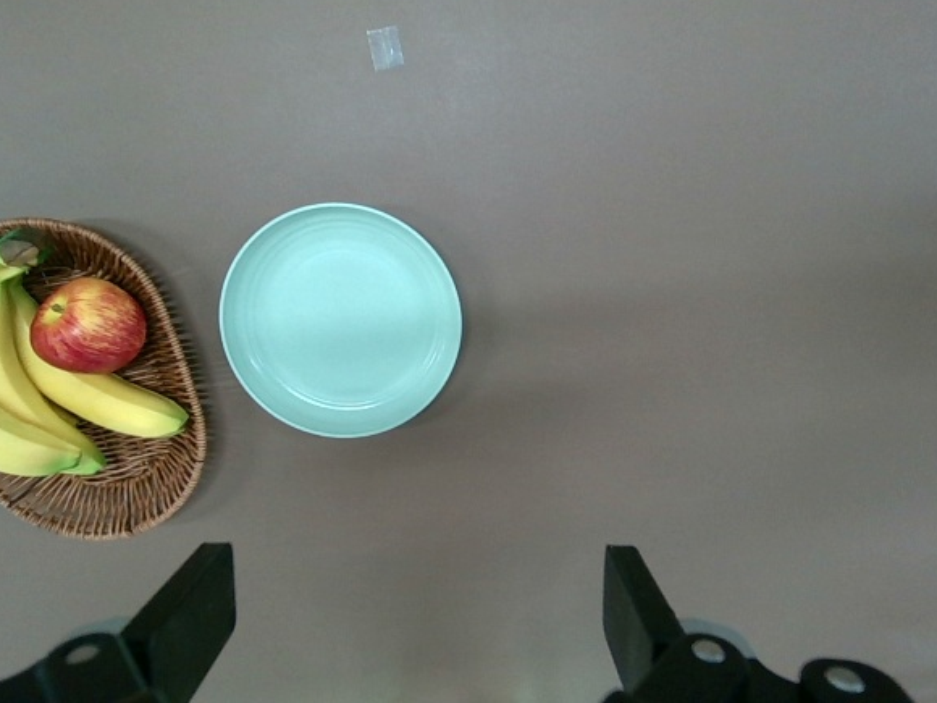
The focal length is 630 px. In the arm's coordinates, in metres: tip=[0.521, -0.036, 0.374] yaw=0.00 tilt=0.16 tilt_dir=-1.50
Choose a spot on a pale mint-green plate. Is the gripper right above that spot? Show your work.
Pale mint-green plate: pixel (341, 319)
Where the gripper would land: (442, 290)
Error right in the image ≈ -0.087 m
Error up in the image ≈ -0.024 m
Image right, in the arm's axes = (cos(yaw), sin(yaw)) = (cos(0.00), sin(0.00)) = (1.000, 0.000)
Image up, in the arm's axes = (-sin(yaw), cos(yaw)) = (0.000, 1.000)
Move = error right × image right + error up × image up = -0.087 × (1.000, 0.000) + (-0.024) × (0.000, 1.000) = (-0.087, -0.024) m
Target = tip + move = (0.521, -0.036) + (-0.087, -0.024) = (0.434, -0.060) m
Distance to move = √((-0.087)² + (-0.024)²) = 0.090 m
Lined up (within 0.02 m)? 0.090 ≥ 0.02, so no
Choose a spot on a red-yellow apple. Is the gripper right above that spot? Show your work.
Red-yellow apple: pixel (88, 325)
Where the gripper would land: (442, 290)
Error right in the image ≈ -0.262 m
Error up in the image ≈ -0.008 m
Image right, in the arm's axes = (cos(yaw), sin(yaw)) = (cos(0.00), sin(0.00)) = (1.000, 0.000)
Image up, in the arm's axes = (-sin(yaw), cos(yaw)) = (0.000, 1.000)
Move = error right × image right + error up × image up = -0.262 × (1.000, 0.000) + (-0.008) × (0.000, 1.000) = (-0.262, -0.008) m
Target = tip + move = (0.521, -0.036) + (-0.262, -0.008) = (0.259, -0.044) m
Distance to move = √((-0.262)² + (-0.008)²) = 0.262 m
Lined up (within 0.02 m)? 0.262 ≥ 0.02, so no
